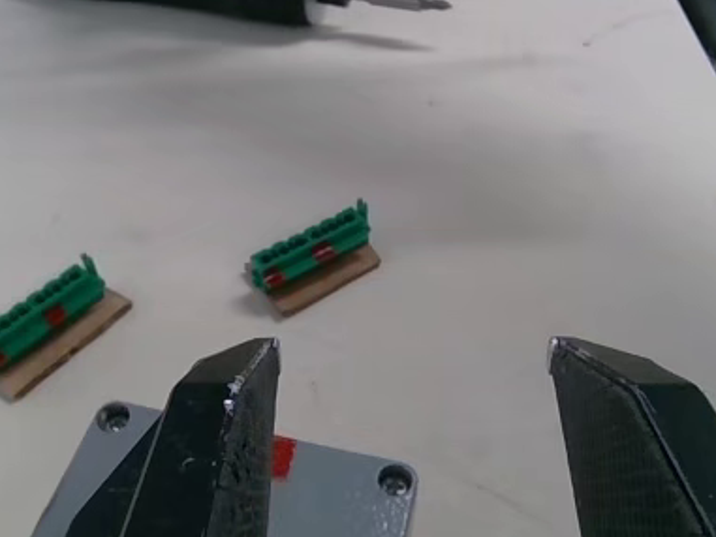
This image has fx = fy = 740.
The camera's distance to pixel (653, 70) comes out to 0.373 metres.
Pixel (611, 162) is at a depth of 0.323 metres.
Along the camera's viewing axis, pixel (463, 66) is 0.371 metres out.
By my estimate, pixel (617, 2) is 0.417 metres from the camera.
Seen from the camera, pixel (609, 25) lies at a depth of 0.401 metres.
From the lens, pixel (341, 350) is about 0.253 metres away.
Measured from the camera, pixel (162, 477) is 0.064 metres away.
Measured point to point, pixel (653, 70) and pixel (609, 25) are 0.044 metres apart.
